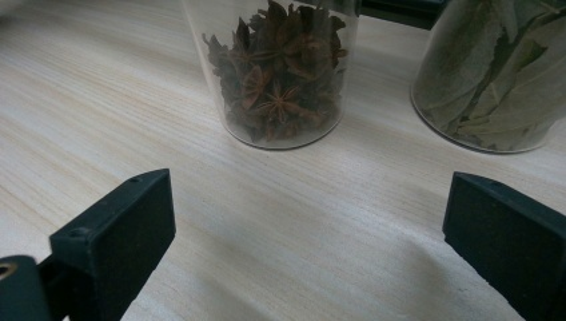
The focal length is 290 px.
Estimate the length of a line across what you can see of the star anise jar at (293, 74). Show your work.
Real size ≈ 5.7 cm
Endpoints: (204, 74), (345, 74)
Size in the image = 345 - 204 = 141 px
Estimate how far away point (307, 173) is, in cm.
12.7
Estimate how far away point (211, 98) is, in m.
0.16
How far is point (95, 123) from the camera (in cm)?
15.2
